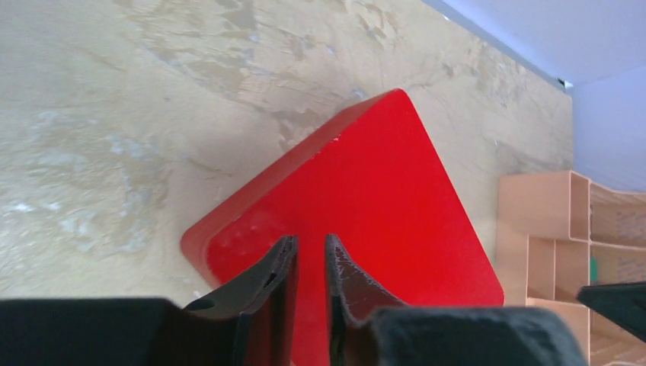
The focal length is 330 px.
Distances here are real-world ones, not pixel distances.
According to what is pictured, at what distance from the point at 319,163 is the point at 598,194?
1.671ft

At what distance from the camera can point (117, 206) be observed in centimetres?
20.4

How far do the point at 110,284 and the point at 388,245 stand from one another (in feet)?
0.606

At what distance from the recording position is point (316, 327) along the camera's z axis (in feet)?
0.660

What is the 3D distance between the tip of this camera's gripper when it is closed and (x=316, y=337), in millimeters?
86

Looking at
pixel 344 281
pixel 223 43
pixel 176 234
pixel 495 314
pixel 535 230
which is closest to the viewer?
pixel 495 314

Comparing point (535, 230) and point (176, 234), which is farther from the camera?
point (535, 230)

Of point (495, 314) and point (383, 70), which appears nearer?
point (495, 314)

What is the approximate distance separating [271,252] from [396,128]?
17.0cm

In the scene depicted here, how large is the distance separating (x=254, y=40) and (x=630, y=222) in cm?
69.6

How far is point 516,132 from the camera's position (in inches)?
19.80

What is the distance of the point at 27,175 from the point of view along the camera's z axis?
0.181 metres

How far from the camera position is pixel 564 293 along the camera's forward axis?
0.426 metres

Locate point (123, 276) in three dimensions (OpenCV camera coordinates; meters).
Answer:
(-0.128, 0.057, 0.204)

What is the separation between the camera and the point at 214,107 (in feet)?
0.793

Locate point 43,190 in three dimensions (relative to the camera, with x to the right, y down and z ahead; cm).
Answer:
(-16.2, 0.2, 18.4)

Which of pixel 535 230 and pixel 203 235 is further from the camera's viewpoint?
pixel 535 230

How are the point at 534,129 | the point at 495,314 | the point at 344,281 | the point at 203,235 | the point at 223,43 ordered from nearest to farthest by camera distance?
the point at 495,314 → the point at 344,281 → the point at 203,235 → the point at 223,43 → the point at 534,129

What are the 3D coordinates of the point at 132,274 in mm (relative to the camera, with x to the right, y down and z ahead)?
(-124, 56, 207)

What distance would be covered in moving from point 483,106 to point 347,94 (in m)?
0.242

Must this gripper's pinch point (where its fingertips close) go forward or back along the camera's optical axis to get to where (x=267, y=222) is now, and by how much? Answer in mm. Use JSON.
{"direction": "forward", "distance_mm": 41}

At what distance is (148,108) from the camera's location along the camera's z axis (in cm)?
21.7

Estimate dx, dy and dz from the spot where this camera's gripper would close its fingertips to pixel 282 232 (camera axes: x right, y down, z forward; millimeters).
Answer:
(-19, 2, 46)

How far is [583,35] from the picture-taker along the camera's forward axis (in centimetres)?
49.5

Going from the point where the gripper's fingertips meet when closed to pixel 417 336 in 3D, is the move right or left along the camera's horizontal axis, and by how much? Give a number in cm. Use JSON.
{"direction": "right", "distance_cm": 1.6}

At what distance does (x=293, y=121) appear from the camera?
0.280m

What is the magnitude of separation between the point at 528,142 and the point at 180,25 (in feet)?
1.714
